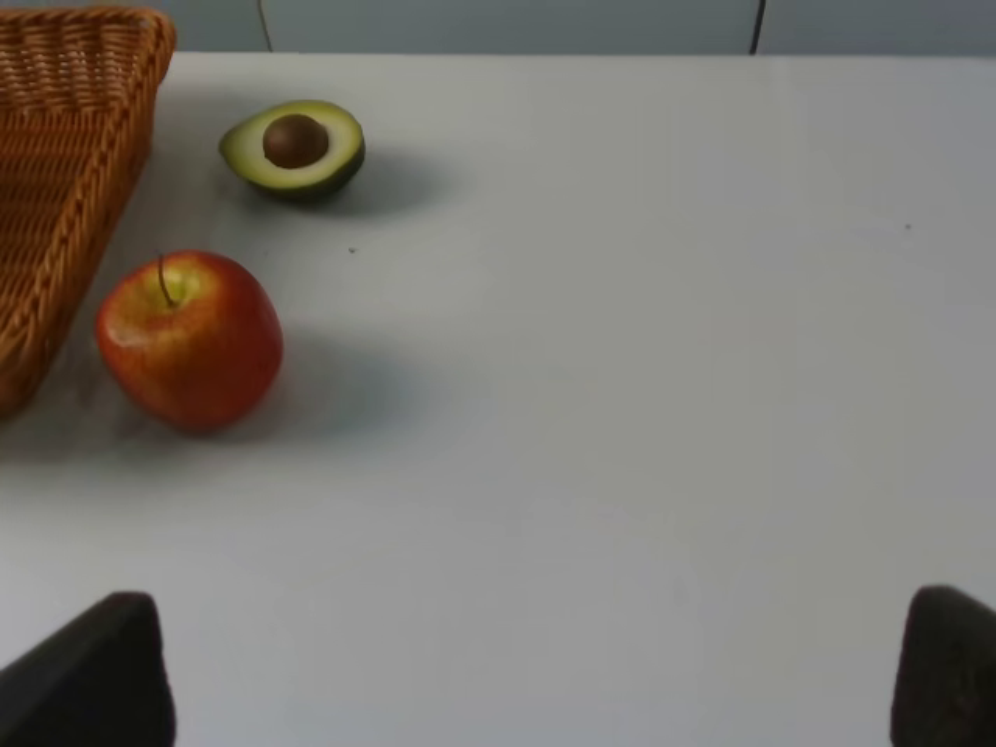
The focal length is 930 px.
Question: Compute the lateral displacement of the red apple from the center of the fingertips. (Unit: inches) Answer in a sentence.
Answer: Lining my fingers up with the red apple takes a sideways move of 5.4 in to the left.

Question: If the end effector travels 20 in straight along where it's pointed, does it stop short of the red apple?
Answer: Nope

